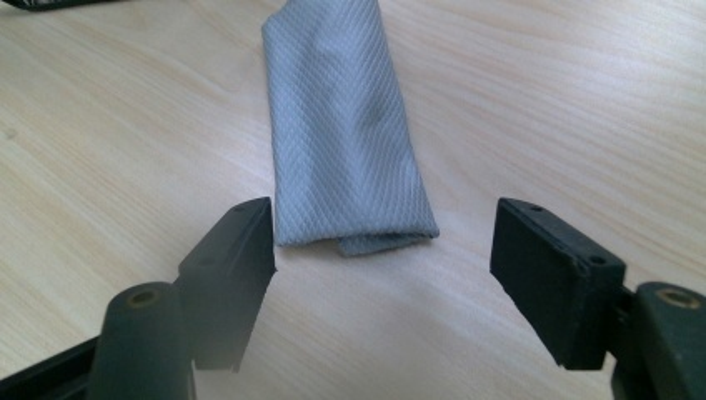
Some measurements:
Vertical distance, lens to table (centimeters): 16
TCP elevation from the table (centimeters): 5
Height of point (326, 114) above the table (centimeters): 2
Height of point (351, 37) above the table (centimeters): 3
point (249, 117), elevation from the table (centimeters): 0
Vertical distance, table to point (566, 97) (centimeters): 0
